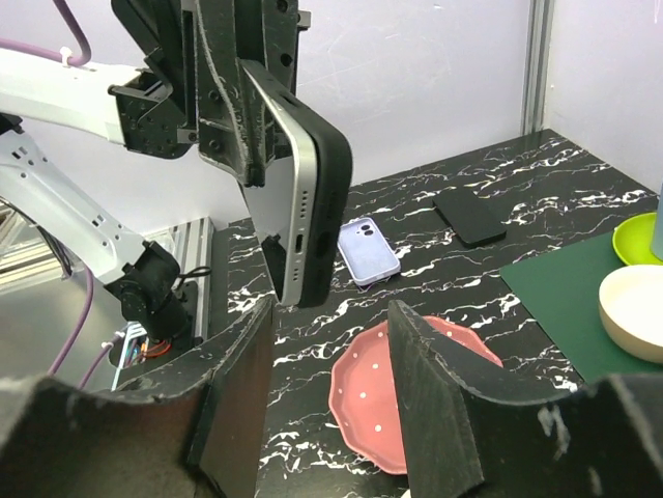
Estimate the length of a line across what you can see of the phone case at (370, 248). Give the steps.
Physical size ≈ 7.6 cm
Endpoints: (345, 260), (387, 241)
Size in pixels = √((387 - 345)² + (260 - 241)²) = 46 px
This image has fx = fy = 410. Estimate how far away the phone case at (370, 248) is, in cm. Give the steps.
Distance from the camera = focal length × physical size / size in pixels = 410 × 7.6 / 46 = 67.7 cm
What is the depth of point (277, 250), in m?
0.180
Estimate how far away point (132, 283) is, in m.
0.512
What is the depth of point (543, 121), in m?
0.857
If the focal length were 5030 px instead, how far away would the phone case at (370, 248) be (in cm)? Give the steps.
Distance from the camera = focal length × physical size / size in pixels = 5030 × 7.6 / 46 = 831.0 cm
